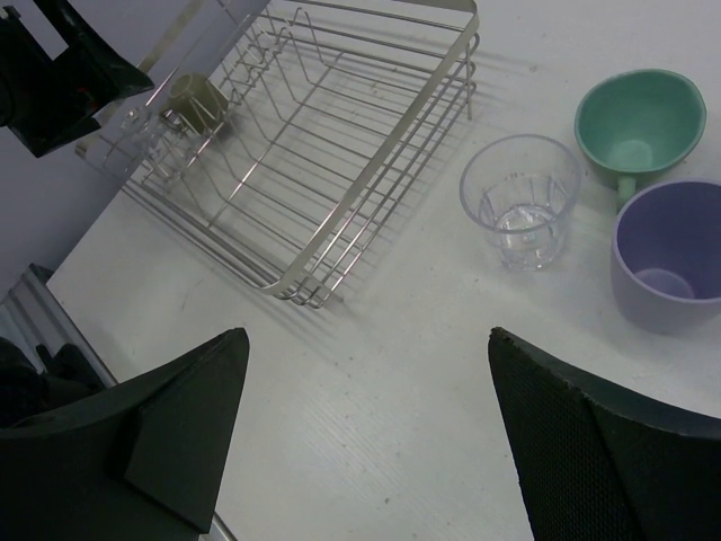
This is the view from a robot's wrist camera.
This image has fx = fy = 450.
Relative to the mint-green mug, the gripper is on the left.
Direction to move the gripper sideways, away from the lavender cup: left.
